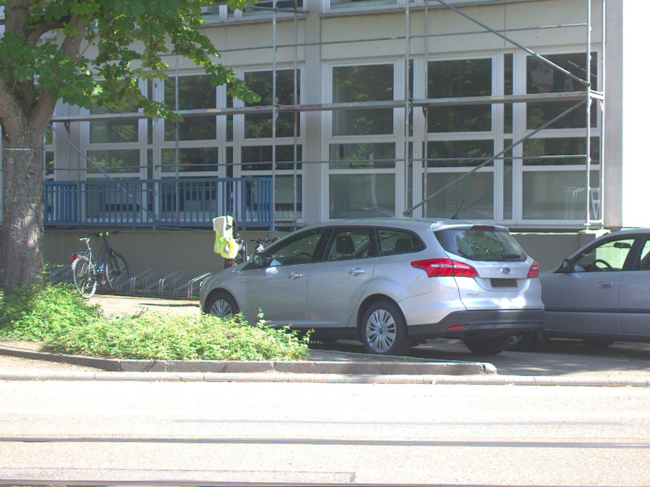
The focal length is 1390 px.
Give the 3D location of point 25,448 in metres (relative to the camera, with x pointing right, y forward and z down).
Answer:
(-1.84, 8.56, 1.25)

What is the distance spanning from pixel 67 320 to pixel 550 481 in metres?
9.03

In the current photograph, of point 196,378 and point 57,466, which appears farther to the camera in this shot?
point 196,378

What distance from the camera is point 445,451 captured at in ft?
28.4

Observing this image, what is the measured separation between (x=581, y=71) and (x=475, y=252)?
525 inches

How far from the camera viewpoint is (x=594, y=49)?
22.4 meters

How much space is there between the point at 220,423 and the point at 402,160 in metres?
13.6

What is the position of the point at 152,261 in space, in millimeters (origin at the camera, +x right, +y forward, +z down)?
(-3064, 24630, 312)

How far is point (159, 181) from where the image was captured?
26.8m

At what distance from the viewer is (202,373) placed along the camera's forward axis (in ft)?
42.2

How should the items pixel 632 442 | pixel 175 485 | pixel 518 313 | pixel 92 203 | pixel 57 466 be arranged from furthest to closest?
pixel 92 203
pixel 518 313
pixel 632 442
pixel 57 466
pixel 175 485

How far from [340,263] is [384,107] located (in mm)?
9314

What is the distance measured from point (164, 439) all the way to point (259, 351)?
4.18m

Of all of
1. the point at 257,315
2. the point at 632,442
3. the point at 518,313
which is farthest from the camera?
the point at 257,315

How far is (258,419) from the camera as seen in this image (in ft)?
33.3

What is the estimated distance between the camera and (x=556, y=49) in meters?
22.7

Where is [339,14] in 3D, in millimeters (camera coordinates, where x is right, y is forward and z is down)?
(262, 24678, -4034)

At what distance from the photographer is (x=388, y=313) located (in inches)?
560

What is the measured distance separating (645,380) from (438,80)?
1150cm

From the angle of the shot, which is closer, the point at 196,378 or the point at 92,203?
the point at 196,378

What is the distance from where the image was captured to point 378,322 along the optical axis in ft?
47.2

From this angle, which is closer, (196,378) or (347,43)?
(196,378)

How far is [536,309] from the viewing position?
1420cm
